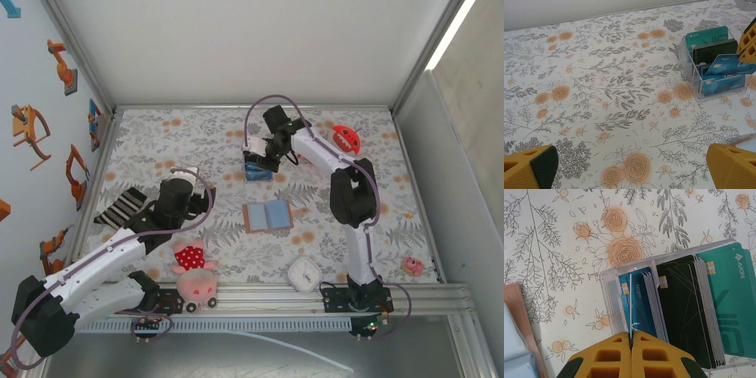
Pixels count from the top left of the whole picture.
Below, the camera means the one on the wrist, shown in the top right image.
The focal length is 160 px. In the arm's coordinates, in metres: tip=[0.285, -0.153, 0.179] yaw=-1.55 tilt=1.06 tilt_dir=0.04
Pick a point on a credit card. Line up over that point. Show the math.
Credit card: pixel (726, 65)
Where the gripper would land: (638, 182)
Offset right in the picture ~ 0.162 m
Offset up in the picture ~ 0.168 m
Picture right, in the arm's axes = (cos(yaw), sin(yaw)) = (cos(-1.55), sin(-1.55)) = (0.021, -1.000)
Picture up, in the arm's axes = (-sin(yaw), cos(yaw)) = (1.000, 0.021)
Move = offset right * picture right + offset up * picture up = 0.162 * (0.021, -1.000) + 0.168 * (1.000, 0.021) = (0.171, -0.158) m
Goal = tip + move = (0.285, -0.153) + (0.171, -0.158) = (0.456, -0.311) m
Distance to move = sqrt(0.171**2 + (-0.158)**2) = 0.233 m
Lined up before moving (within 0.02 m)? 0.233 >= 0.02, so no
